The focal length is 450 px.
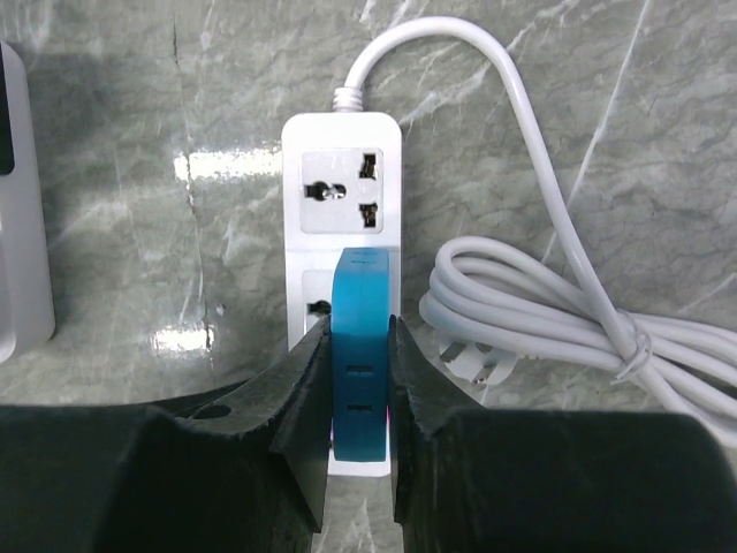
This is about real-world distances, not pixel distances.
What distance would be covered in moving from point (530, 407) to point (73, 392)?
24.3 centimetres

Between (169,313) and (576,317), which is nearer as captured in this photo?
(576,317)

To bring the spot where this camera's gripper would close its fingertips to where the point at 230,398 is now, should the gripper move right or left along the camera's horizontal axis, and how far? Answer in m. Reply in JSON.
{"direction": "left", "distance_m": 0.021}

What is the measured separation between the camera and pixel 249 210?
21.9 cm

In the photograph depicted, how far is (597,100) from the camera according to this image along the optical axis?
7.78 inches

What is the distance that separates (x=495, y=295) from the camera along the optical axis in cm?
19.1

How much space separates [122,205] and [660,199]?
255mm

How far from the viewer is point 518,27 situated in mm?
195

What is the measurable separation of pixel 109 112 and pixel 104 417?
0.753 feet

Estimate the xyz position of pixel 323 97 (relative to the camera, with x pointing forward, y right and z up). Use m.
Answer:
(0.207, -0.025, 0.081)

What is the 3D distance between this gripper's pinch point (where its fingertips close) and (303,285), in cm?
5.1

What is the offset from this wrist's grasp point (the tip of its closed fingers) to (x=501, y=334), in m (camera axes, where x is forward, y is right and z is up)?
(0.038, 0.057, -0.007)

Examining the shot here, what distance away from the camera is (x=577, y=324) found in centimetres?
19.1

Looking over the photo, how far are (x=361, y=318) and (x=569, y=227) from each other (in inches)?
4.72

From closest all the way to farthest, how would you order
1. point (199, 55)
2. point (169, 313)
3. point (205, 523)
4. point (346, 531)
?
1. point (205, 523)
2. point (346, 531)
3. point (199, 55)
4. point (169, 313)

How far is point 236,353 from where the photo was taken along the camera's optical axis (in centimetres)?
23.2

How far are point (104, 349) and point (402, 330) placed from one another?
18.7 cm

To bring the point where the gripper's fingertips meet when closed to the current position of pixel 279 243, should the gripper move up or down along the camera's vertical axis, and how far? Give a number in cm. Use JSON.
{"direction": "up", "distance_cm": 3.3}

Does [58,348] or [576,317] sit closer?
[576,317]

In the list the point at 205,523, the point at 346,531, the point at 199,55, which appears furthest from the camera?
the point at 199,55

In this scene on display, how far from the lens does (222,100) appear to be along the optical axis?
0.692 ft

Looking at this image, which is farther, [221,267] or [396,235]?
[221,267]

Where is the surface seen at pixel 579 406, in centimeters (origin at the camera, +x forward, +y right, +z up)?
(22.2, 10.0, -6.5)

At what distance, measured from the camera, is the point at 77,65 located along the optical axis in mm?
213

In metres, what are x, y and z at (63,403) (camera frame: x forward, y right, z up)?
(0.247, -0.172, -0.071)

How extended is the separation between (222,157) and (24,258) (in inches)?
4.17

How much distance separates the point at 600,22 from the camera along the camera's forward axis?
192 millimetres
